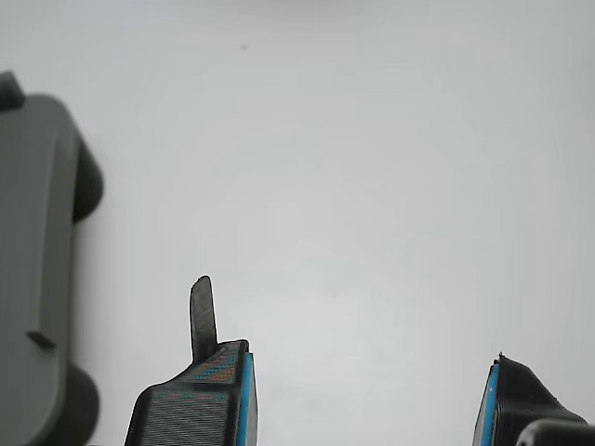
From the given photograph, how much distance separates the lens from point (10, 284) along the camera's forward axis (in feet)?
0.79
